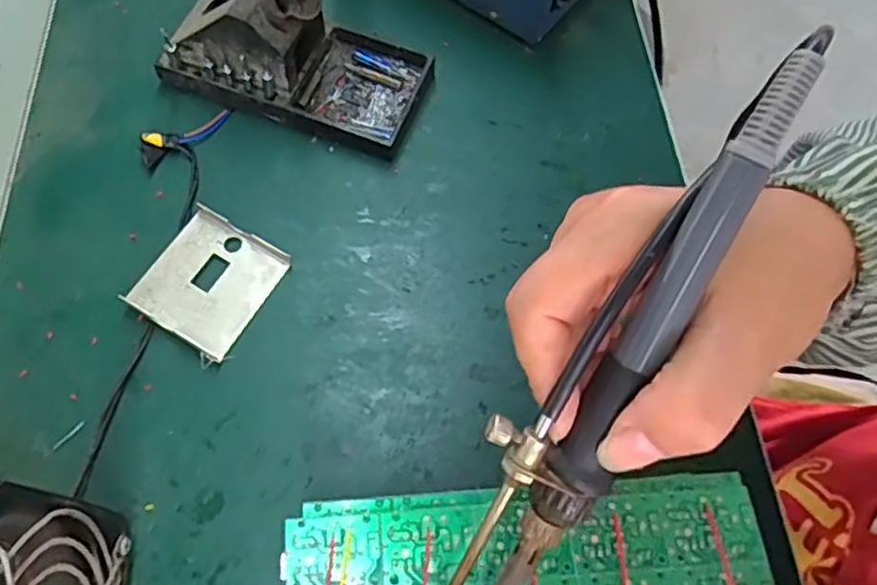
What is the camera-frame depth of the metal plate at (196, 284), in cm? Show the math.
Edge pixels: (241, 229), (166, 332)
True size across the view: about 6.9 cm
Size in the image = sqrt((241 - 166)^2 + (332 - 229)^2) = 127 px
Focal length: about 690 px
Distance from the camera = focal length * true size / size in the image = 690 * 6.9 / 127 = 37.5 cm
